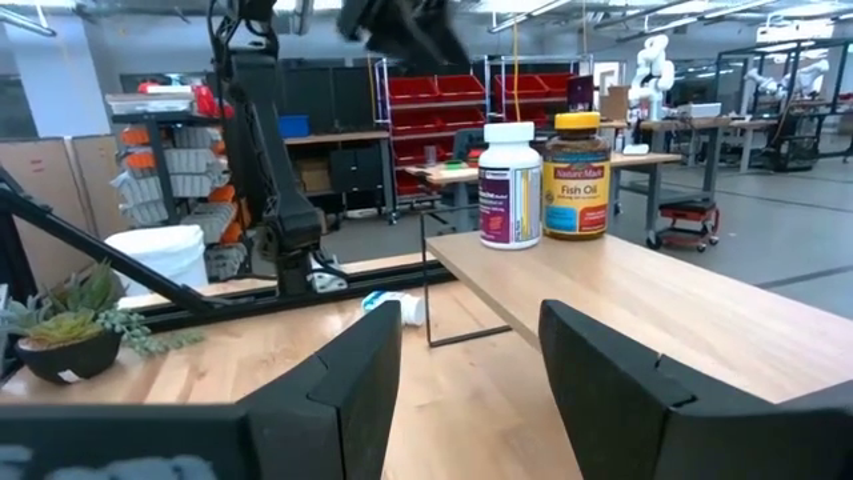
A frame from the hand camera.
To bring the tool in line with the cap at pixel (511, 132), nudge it right.
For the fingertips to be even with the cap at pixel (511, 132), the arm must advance 36.5 cm.
